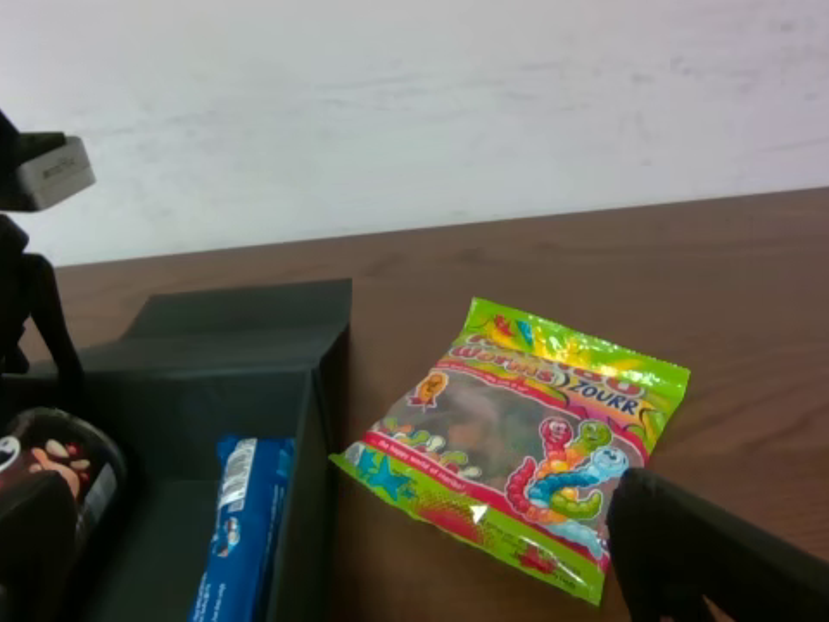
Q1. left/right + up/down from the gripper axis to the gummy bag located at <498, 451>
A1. 84 mm to the right and 116 mm down

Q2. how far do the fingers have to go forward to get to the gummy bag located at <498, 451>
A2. Roughly 161 mm

